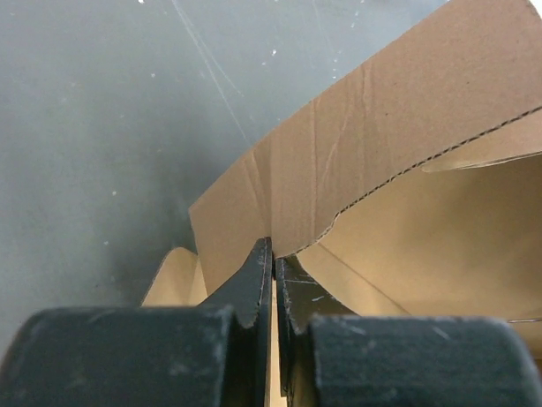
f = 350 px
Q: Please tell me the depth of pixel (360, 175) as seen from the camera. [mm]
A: I'd say 110 mm.
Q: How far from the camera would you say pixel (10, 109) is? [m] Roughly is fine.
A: Its depth is about 0.17 m.
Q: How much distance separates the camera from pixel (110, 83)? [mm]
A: Its depth is about 199 mm.
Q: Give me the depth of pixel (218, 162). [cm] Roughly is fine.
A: Its depth is about 24 cm.
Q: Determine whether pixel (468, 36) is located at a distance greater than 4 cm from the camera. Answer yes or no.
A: Yes.
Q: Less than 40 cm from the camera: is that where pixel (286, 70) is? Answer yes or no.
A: Yes.
